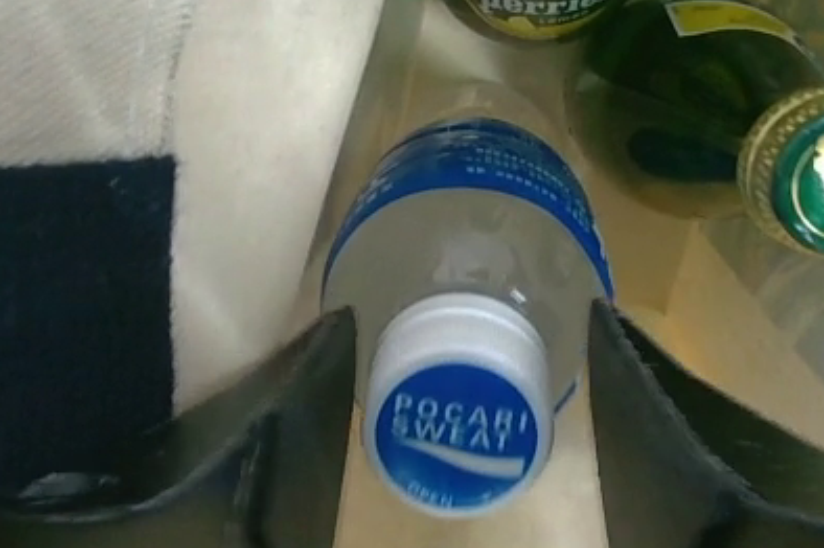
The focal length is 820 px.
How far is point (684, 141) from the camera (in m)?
0.190
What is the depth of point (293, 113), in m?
0.105
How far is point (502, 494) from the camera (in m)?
0.125
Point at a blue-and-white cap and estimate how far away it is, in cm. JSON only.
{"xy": [459, 413], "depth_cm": 12.2}
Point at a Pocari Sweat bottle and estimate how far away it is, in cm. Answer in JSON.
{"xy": [469, 266], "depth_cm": 14.8}
